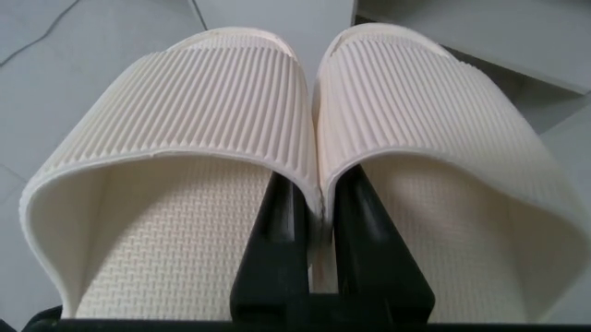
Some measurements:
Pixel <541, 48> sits 15 inches from the camera.
